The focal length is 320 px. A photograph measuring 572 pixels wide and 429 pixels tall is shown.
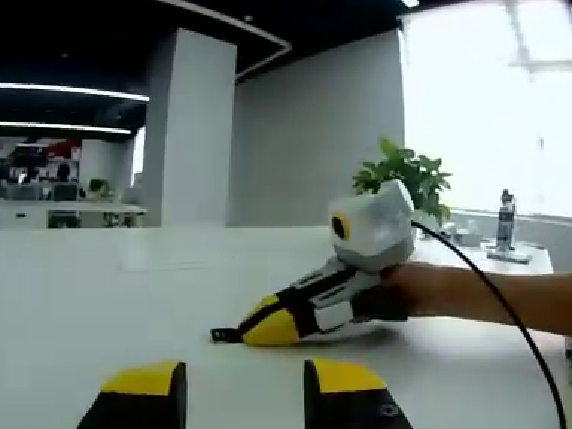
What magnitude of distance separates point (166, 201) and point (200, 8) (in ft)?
6.221

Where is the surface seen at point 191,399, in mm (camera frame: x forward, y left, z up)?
(173, 57, -121)

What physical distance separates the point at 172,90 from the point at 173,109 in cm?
19.7

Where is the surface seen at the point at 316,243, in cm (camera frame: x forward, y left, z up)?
(94.9, -9.3, -8.7)

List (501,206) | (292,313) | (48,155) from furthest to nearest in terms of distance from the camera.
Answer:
1. (48,155)
2. (501,206)
3. (292,313)

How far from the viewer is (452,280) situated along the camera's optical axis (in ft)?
0.920

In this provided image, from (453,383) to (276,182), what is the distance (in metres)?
3.375

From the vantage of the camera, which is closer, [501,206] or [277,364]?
[277,364]

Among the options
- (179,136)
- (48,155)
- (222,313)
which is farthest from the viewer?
(48,155)

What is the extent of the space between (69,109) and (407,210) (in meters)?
5.779

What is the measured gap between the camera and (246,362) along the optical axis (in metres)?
0.236

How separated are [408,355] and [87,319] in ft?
1.042

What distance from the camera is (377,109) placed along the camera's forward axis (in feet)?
8.620

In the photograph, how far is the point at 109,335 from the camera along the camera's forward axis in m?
0.236

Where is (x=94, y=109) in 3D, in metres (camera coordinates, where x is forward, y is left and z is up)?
(4.477, 3.214, 1.844)

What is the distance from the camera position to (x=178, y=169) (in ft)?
9.367

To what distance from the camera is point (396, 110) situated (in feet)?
8.198

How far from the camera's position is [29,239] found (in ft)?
1.914

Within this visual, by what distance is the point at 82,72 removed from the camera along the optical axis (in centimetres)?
341.2

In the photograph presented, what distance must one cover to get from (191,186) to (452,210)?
92.75 inches

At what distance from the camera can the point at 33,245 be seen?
1.708 feet

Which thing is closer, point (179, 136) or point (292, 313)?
point (292, 313)
